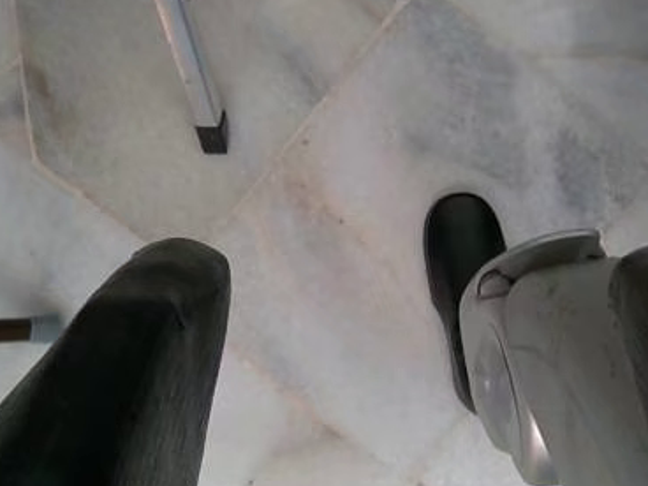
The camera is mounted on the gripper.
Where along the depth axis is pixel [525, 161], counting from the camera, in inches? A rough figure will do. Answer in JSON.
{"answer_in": 24}
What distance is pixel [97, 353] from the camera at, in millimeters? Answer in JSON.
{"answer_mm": 69}
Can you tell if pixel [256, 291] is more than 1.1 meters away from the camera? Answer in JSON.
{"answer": false}
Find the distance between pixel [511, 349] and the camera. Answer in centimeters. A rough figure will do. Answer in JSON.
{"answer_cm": 32}
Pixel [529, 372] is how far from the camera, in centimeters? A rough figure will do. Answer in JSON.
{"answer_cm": 28}
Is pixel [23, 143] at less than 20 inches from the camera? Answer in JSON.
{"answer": false}
